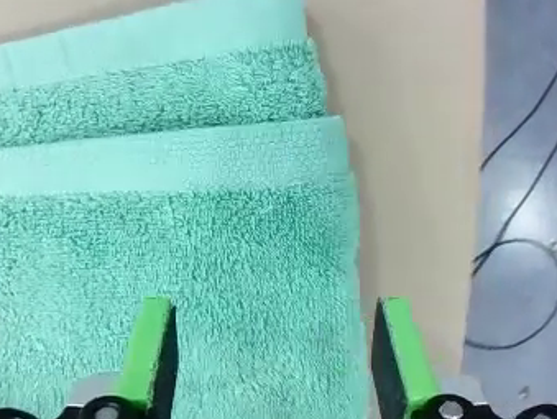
Prompt: What's the camera's distance to point (22, 130)? Answer in cm. Just the number.
Response: 20.3

Prompt: Looking at this photo, what's the depth of point (206, 326)? Answer in cm. Just the number.
Response: 20.4

Prompt: the camera and point (350, 33) less than 10 cm apart? (yes/no)
Response: No

Prompt: Does point (419, 365) appear closer to the camera than point (547, 156) in this picture? (yes/no)
Response: Yes

